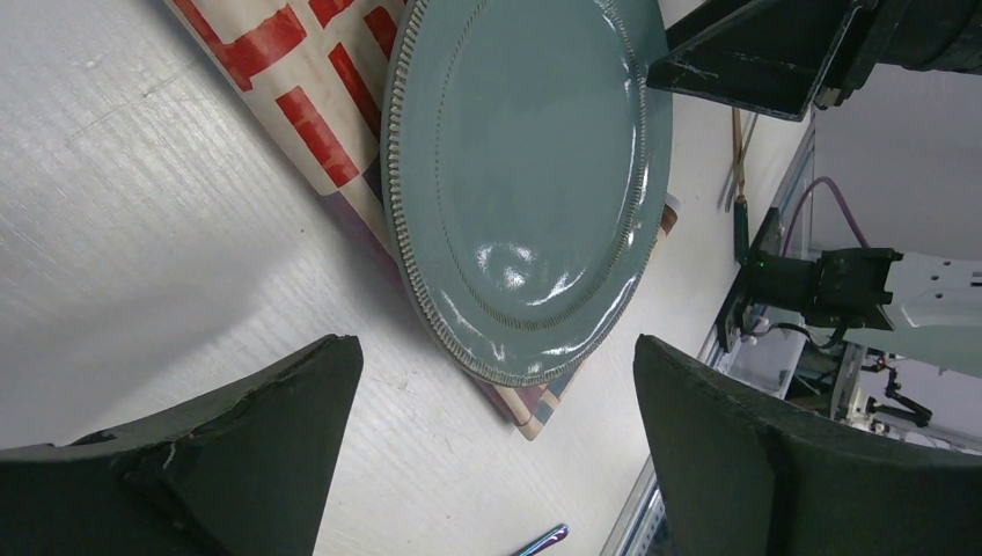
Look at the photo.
1. If the placemat at column 298, row 51 stays put, does the teal plate at column 526, row 138 need a nudge closer to the camera or farther from the camera to meet it?
closer
2. If you had to move the placemat at column 298, row 51 by hand to line it up with the gripper, which sideways direction in the image would you move it?
right
3. Horizontally in the photo, is the path from the placemat at column 298, row 51 to the teal plate at column 526, row 138 to the right or to the left?
right
